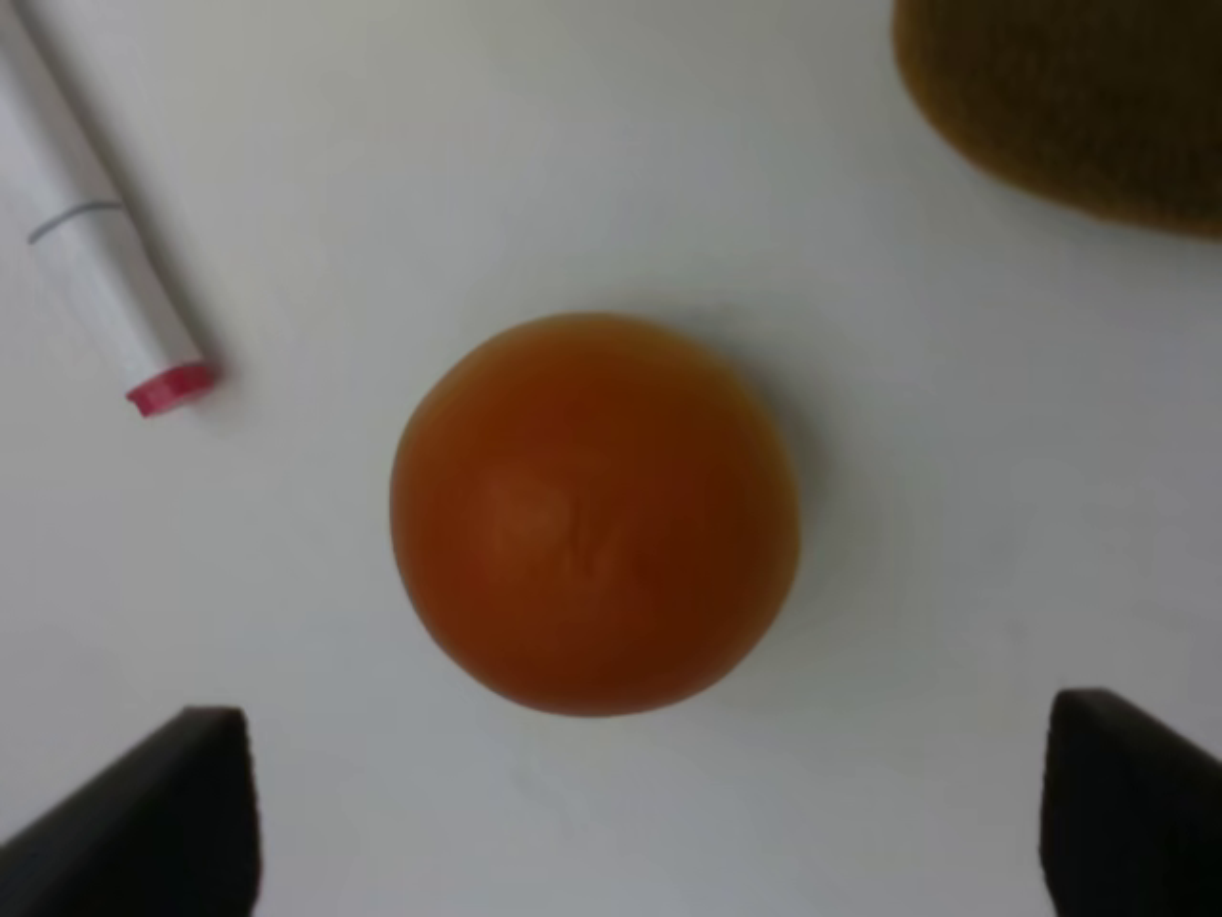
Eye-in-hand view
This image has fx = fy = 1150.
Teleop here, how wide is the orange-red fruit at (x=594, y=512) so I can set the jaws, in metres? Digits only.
0.063
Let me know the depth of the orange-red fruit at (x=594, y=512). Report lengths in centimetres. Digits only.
16.0
